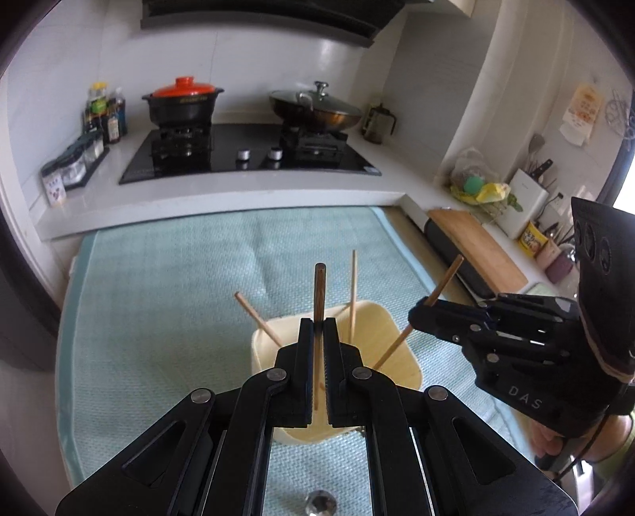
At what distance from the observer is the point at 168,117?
495 millimetres

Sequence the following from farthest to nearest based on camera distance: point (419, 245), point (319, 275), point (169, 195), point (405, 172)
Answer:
point (405, 172) → point (419, 245) → point (169, 195) → point (319, 275)

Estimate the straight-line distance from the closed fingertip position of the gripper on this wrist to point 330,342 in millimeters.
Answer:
30

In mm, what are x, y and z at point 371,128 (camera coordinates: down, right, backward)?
(-625, 260, -993)

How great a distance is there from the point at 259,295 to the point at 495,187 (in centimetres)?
79.9

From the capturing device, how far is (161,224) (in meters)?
0.45

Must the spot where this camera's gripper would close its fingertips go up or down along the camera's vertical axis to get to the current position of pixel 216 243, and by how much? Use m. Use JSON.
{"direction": "up", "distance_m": 0.073}

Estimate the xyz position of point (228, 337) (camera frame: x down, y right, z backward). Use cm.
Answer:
(11.3, -13.1, -34.2)

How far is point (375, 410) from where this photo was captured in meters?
0.06

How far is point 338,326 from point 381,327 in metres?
0.05

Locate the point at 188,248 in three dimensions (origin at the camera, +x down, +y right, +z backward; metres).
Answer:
(-0.029, -0.247, -0.433)

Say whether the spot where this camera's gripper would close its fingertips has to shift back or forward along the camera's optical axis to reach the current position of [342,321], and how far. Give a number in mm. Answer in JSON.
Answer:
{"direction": "forward", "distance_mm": 146}

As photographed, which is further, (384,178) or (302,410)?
(384,178)

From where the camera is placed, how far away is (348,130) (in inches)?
41.60

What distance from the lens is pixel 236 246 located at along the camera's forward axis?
46.7 centimetres

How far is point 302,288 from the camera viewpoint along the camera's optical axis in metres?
0.44

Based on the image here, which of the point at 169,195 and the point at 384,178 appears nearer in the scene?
the point at 169,195

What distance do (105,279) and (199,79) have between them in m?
0.81

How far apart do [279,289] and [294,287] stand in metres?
0.03

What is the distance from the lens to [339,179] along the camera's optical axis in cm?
64.1

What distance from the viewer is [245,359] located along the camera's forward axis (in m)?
0.33

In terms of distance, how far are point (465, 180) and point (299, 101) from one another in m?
0.66

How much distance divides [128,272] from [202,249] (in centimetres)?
15.7

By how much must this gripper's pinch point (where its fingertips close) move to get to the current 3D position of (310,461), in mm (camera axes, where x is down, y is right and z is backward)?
(223, -7, -112)

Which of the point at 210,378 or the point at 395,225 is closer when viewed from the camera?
the point at 210,378

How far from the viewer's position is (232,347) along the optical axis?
0.33 m

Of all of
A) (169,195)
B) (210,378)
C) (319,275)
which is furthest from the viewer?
(169,195)
